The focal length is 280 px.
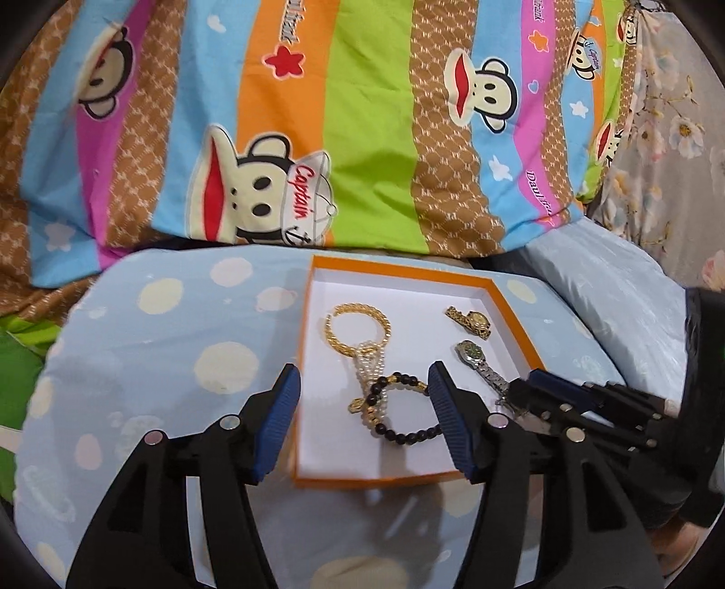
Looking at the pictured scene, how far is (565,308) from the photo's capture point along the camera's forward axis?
0.347m

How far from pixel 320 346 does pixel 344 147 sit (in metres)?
0.294

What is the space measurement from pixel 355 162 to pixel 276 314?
0.856ft

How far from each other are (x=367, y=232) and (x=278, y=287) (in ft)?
0.605

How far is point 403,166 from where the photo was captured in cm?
40.1

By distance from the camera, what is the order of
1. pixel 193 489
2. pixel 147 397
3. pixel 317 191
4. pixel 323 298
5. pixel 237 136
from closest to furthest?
pixel 193 489, pixel 147 397, pixel 323 298, pixel 237 136, pixel 317 191

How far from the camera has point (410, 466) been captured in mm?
156

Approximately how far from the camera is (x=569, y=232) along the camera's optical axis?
541 millimetres

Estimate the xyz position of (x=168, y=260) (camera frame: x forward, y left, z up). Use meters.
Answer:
(0.267, 0.225, 0.039)

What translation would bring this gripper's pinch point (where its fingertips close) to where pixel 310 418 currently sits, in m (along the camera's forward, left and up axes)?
(0.042, 0.034, -0.049)

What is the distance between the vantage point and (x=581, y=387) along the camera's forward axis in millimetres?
139

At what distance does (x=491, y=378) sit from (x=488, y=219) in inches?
11.16

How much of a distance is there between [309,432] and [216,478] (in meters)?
0.122

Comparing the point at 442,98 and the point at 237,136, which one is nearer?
the point at 237,136

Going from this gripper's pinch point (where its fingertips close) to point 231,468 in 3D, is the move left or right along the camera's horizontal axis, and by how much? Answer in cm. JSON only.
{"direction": "left", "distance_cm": 3.3}

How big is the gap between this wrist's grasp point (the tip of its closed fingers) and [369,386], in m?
0.066

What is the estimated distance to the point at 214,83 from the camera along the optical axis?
258 mm

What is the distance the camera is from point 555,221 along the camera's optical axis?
50.9cm

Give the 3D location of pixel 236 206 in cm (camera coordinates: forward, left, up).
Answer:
(32.7, 16.5, 11.4)

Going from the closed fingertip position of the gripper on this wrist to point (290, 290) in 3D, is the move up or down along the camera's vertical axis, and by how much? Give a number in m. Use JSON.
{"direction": "up", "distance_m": 0.038}

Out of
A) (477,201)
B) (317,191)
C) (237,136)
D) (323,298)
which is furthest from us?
(477,201)

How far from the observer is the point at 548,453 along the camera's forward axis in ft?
0.198

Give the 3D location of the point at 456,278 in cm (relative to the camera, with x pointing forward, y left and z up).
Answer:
(30.0, -10.6, 1.7)

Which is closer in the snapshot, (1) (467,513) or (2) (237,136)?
(1) (467,513)

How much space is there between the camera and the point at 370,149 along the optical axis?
1.232 ft

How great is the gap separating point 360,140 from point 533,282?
1.148 feet

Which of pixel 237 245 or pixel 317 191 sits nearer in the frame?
pixel 237 245
